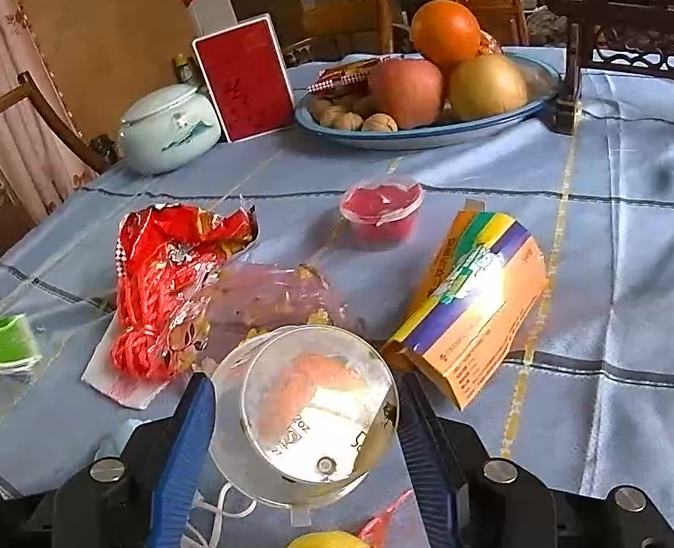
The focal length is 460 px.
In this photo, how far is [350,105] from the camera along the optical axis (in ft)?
1.581

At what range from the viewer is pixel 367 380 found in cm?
13.5

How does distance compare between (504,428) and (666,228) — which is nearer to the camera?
(504,428)

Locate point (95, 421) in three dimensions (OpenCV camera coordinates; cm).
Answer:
(-14.4, 9.0, 23.7)

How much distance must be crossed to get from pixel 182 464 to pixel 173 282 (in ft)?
0.665

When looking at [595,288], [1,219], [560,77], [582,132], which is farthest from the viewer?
[1,219]

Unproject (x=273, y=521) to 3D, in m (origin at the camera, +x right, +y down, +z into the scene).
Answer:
(-0.025, 0.106, 0.173)

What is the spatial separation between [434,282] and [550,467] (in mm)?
115

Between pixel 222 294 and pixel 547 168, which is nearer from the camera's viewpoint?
pixel 222 294

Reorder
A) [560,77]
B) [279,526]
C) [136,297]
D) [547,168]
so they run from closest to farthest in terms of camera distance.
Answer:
1. [279,526]
2. [136,297]
3. [547,168]
4. [560,77]

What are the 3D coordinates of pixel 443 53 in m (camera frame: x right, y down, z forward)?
(0.108, -0.216, 0.405)

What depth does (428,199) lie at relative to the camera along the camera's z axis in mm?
341

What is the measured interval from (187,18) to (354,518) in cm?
279.0

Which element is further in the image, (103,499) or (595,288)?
(595,288)

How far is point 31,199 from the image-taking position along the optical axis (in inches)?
64.72

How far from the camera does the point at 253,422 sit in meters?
0.129

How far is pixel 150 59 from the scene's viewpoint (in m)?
2.092

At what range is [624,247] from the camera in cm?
24.7

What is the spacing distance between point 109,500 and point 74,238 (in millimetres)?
471

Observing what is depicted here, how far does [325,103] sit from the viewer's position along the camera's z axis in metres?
0.504

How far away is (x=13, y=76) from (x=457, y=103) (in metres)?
1.862

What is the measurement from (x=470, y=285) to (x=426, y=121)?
0.877 feet

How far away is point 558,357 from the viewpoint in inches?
7.93
